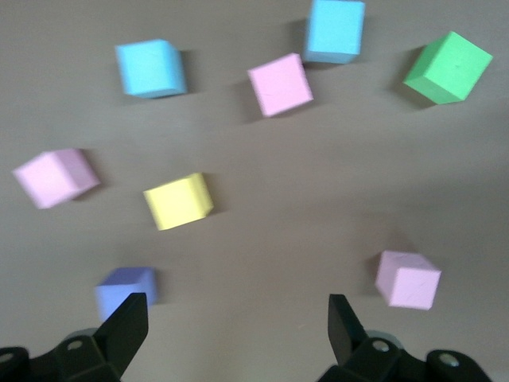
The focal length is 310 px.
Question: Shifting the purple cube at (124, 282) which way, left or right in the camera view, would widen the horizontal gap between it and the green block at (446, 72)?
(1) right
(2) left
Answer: (2) left

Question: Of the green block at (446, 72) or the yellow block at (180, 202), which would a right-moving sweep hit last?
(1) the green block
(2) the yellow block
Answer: (1) the green block

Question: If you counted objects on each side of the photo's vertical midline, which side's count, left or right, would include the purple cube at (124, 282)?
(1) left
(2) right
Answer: (1) left

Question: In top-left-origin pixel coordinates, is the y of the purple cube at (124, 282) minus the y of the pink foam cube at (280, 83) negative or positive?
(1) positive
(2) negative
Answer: (1) positive

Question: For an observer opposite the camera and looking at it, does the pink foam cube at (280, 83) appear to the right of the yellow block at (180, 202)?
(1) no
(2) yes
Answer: (1) no

